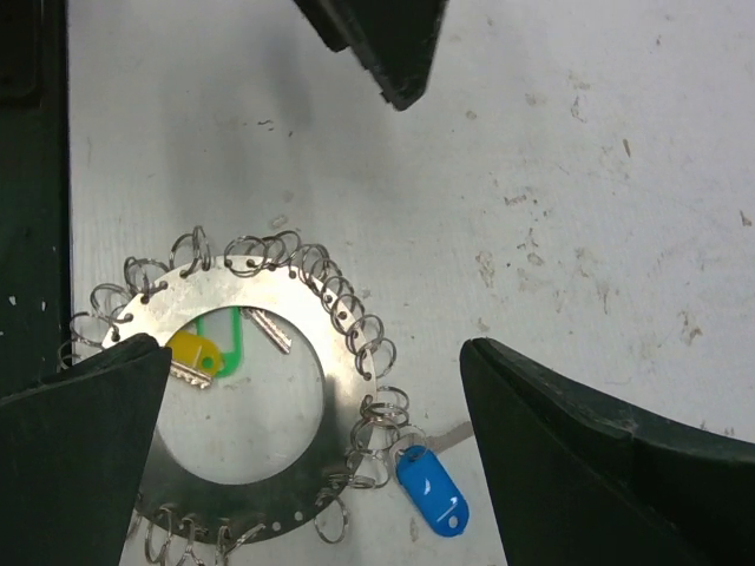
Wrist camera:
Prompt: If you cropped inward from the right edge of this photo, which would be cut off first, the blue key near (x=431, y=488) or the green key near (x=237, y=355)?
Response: the blue key

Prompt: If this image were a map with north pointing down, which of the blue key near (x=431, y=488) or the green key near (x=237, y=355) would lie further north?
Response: the blue key

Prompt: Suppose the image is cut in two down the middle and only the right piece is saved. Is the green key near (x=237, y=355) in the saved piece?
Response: no

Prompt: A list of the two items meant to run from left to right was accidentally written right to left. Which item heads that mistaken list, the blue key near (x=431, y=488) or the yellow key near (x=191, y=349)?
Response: the blue key

